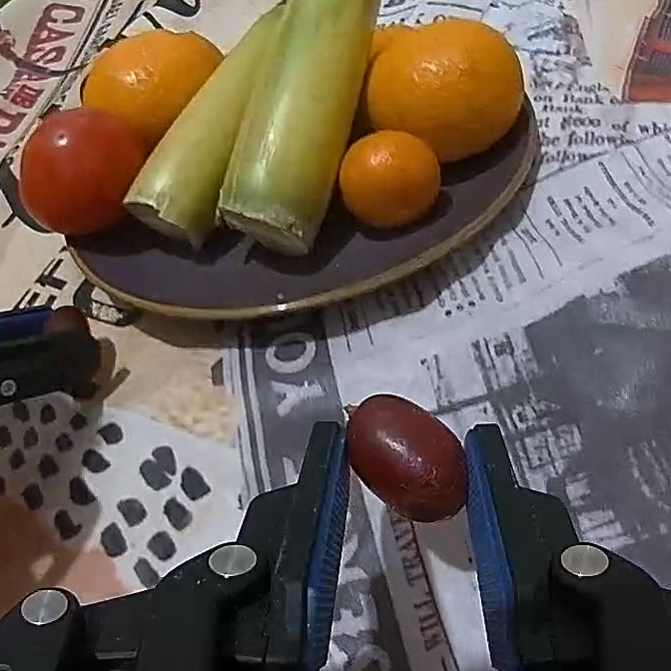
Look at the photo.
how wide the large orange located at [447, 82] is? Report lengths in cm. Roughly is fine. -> 5cm
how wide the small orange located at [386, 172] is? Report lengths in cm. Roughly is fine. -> 3cm
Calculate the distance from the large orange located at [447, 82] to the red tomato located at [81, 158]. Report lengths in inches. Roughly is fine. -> 5in
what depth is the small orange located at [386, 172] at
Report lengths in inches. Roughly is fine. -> 8in
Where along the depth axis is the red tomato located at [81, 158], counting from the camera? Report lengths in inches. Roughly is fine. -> 8in
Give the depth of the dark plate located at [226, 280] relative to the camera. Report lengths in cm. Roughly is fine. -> 20cm
